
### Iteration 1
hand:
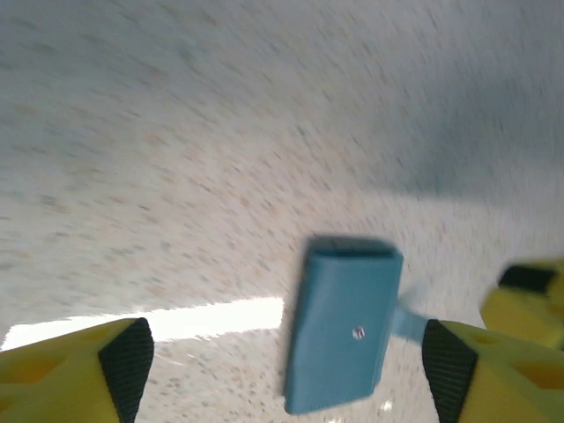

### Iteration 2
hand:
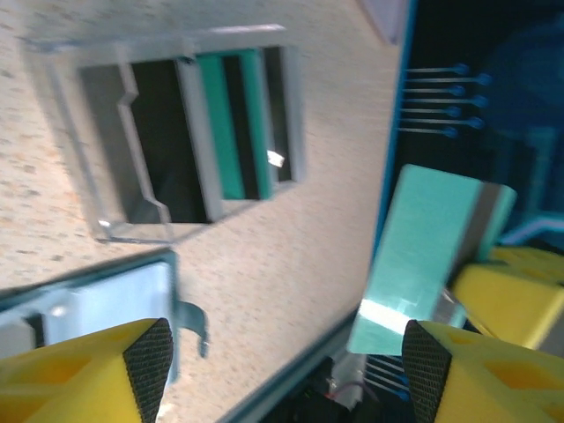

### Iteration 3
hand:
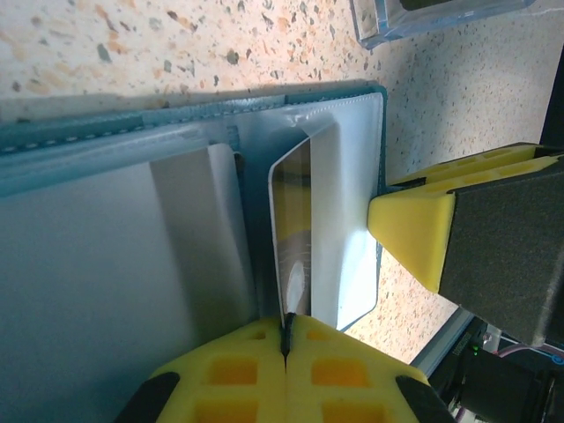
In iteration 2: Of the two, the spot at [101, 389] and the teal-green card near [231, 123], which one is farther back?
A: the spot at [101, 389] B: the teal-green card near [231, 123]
B

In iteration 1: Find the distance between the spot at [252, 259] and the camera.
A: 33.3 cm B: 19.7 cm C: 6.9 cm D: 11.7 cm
B

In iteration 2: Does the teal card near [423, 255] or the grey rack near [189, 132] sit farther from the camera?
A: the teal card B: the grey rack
B

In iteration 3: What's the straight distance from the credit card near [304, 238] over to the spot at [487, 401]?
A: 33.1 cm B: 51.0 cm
A

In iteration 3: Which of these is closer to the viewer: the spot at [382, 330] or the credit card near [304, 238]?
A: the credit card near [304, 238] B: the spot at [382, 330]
A

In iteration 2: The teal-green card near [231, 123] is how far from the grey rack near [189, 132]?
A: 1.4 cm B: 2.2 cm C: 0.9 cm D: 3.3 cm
D

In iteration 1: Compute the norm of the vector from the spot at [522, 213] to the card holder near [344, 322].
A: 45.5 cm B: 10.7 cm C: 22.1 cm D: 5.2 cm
C

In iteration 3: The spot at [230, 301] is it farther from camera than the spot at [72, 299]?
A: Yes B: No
A

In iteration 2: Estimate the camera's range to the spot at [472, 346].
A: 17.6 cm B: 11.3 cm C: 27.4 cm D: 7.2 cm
D

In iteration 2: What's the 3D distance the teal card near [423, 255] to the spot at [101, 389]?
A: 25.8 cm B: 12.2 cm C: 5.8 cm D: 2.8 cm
B

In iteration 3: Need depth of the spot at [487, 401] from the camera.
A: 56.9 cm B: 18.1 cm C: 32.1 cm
C

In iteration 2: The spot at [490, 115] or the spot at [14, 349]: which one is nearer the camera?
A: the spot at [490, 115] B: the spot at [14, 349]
B

